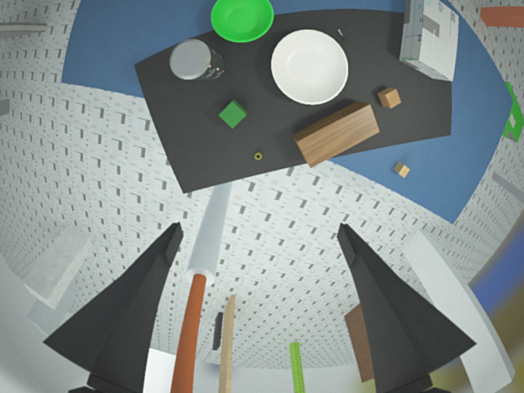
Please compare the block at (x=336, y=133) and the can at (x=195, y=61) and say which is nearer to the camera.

The can.

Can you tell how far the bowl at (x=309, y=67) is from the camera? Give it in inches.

12.7 inches.

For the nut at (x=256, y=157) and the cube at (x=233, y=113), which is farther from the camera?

The nut.

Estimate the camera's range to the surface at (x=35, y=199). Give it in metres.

1.215 metres.

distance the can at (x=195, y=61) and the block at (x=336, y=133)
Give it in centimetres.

25.3 centimetres.

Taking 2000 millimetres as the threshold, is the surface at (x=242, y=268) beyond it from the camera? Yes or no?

No.

